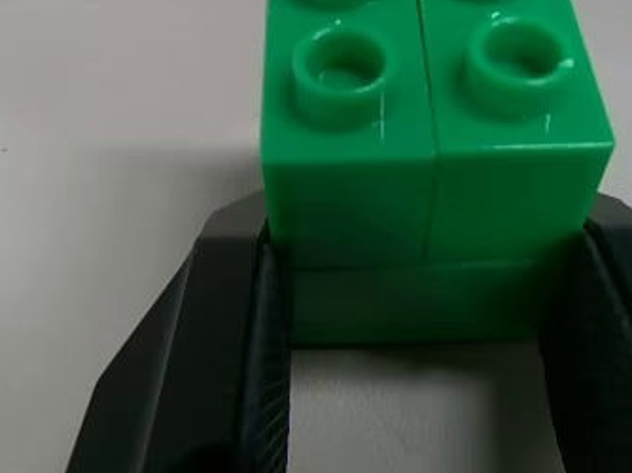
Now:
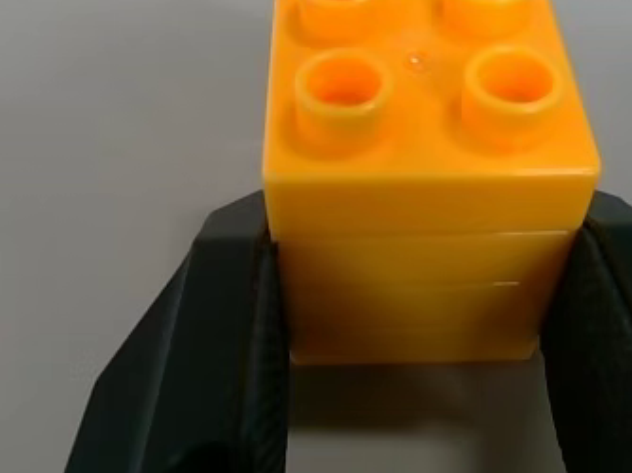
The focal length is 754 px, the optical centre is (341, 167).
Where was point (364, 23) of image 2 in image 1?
moved
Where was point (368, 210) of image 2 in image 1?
moved
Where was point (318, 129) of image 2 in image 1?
moved
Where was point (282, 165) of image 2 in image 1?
moved
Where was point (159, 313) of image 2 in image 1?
on the gripper
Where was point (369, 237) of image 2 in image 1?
moved
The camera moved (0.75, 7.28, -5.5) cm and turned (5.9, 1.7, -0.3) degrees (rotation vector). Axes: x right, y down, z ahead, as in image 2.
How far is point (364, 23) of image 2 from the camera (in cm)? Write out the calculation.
In image 1: it moved, so can't triangulate
Estimated depth ≈ 8.4 cm
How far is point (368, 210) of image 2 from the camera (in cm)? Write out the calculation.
In image 1: it moved, so can't triangulate
Estimated depth ≈ 7.4 cm
